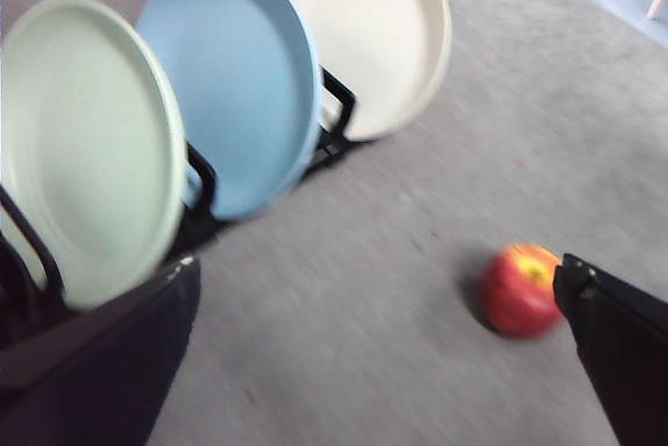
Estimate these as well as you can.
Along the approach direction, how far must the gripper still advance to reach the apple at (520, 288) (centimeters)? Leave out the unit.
24.2

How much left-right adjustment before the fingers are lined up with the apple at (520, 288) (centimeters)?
11.0 right

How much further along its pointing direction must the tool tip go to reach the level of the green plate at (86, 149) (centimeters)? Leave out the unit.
25.1

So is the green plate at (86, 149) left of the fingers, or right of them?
left

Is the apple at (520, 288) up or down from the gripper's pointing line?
down

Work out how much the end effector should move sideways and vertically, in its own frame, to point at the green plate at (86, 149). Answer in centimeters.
21.4 left, 5.1 down

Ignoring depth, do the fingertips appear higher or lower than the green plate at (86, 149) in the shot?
lower

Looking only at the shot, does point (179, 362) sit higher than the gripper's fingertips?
no

